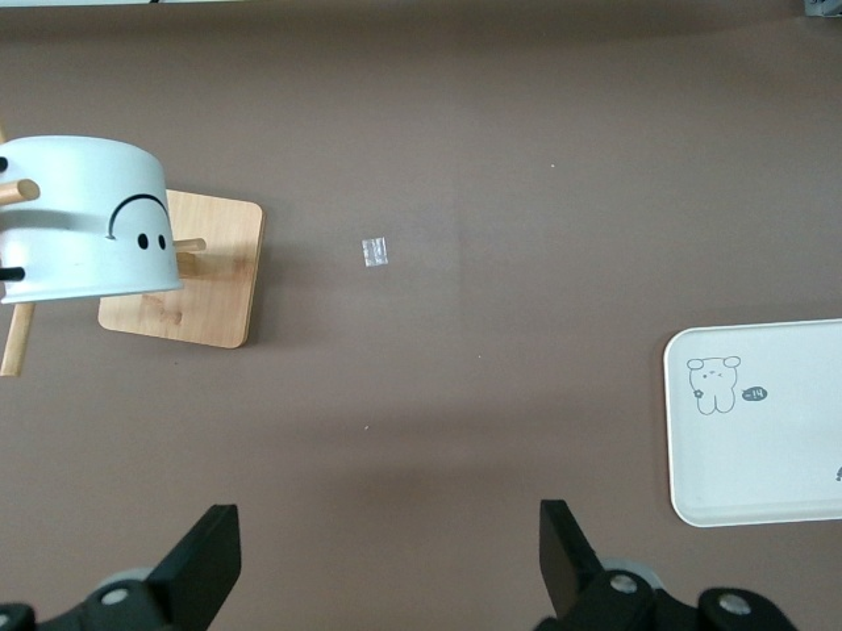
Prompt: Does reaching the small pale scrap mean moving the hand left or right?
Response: left

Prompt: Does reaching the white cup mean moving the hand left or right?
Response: left

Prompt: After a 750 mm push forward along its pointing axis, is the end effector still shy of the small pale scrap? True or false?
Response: False.

